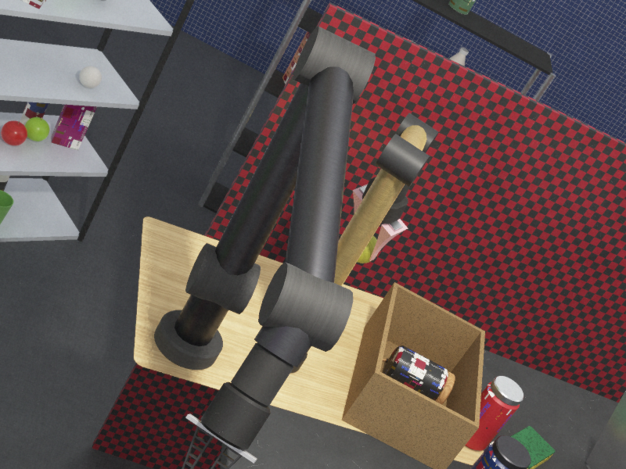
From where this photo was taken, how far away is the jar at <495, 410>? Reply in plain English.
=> The depth of the jar at <495, 410> is 1.91 meters.
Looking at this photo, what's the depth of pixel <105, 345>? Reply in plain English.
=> From where the picture was taken, pixel <105, 345> is about 3.17 meters away.
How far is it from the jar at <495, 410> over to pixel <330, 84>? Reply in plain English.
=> The vector from the jar at <495, 410> to pixel <330, 84> has a length of 0.71 meters.
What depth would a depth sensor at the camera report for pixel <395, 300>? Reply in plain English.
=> From the viewpoint of this photo, pixel <395, 300> is 2.07 meters away.
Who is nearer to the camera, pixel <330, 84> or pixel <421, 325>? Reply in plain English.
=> Of the two, pixel <330, 84> and pixel <421, 325>, the one nearest the camera is pixel <330, 84>.
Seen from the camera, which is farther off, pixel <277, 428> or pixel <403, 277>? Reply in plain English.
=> Comparing how far pixel <277, 428> and pixel <403, 277> are from the camera, the farther is pixel <403, 277>.
